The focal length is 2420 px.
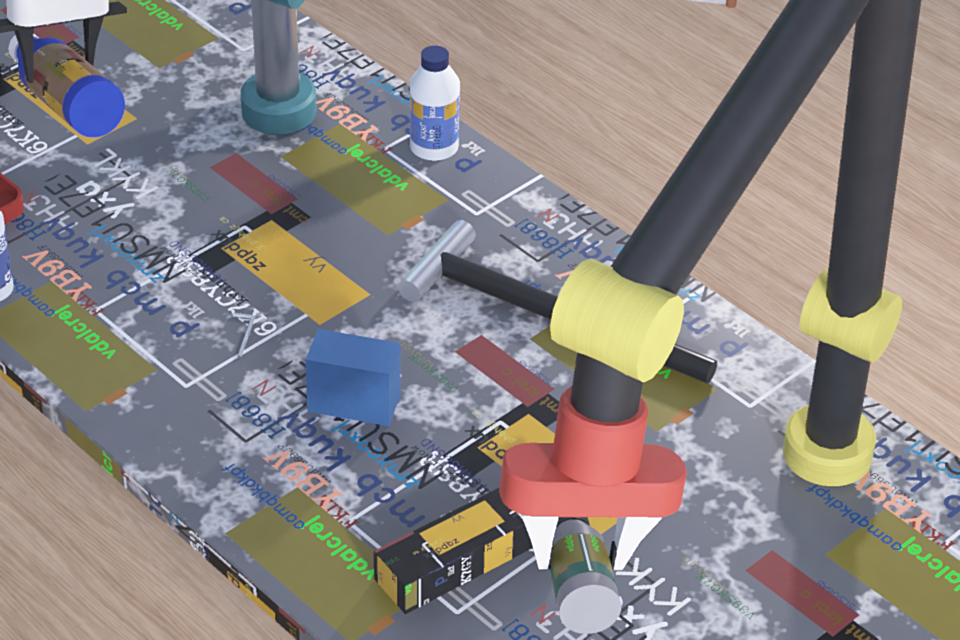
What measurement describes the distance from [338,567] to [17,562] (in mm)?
1065

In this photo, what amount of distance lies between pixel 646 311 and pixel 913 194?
2156mm

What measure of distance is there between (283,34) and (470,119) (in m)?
1.282

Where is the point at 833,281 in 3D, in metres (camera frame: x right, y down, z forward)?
(0.311, -0.034, 2.127)

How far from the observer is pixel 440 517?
7.154 ft

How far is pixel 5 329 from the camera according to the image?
2.408m

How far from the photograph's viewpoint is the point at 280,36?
257.3 centimetres

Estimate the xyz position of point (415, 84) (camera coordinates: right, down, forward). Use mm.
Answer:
(-69, -250, 2567)

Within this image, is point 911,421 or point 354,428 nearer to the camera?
point 354,428

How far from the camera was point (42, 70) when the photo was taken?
2.160 metres

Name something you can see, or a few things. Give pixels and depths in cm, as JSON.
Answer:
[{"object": "hammer", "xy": [513, 291], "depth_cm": 243.2}, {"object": "block", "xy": [353, 377], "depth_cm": 228.6}]

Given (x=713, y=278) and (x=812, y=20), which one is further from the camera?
(x=713, y=278)

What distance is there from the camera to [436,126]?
2587 mm

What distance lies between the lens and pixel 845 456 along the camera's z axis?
2.253m

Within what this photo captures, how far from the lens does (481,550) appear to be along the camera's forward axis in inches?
85.00

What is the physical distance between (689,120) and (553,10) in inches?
14.23

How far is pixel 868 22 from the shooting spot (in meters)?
1.905

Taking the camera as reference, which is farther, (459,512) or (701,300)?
(701,300)
